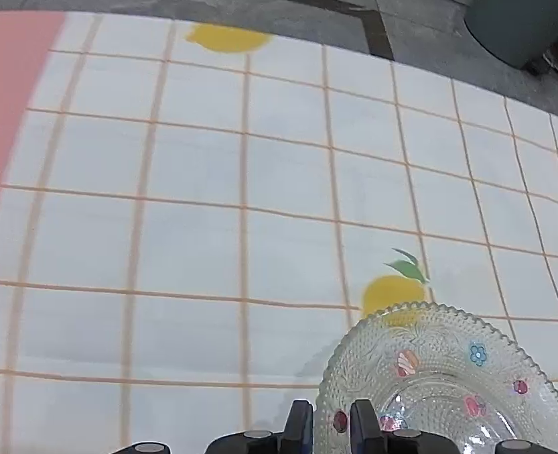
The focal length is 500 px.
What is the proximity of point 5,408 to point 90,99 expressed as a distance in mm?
164

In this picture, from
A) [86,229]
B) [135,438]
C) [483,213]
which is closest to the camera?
[135,438]

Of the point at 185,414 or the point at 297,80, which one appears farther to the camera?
the point at 297,80

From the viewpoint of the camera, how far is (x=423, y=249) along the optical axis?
26.9 cm

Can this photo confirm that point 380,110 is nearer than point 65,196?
No

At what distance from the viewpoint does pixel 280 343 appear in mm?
217

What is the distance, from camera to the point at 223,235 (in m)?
0.237

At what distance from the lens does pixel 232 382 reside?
0.664 ft

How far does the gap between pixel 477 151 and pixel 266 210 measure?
16.7cm

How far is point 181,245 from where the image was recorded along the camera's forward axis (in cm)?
22.8

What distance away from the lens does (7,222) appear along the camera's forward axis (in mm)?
208

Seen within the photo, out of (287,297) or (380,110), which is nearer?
(287,297)

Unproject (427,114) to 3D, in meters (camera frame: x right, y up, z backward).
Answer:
(0.099, 0.079, -0.327)

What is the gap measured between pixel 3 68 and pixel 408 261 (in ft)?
0.845

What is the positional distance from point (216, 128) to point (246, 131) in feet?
0.056

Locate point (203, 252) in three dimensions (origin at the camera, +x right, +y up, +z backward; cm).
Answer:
(-3.5, -1.1, -22.9)

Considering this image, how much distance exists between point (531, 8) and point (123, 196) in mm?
1259

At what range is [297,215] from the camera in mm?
255

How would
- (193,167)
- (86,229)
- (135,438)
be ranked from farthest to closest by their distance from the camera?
(193,167) → (86,229) → (135,438)

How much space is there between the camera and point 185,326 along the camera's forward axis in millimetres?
209

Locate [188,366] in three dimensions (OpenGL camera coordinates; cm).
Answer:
(-3.8, -5.7, -20.0)

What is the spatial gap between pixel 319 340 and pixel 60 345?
0.115 meters

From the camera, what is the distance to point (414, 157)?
0.305 m
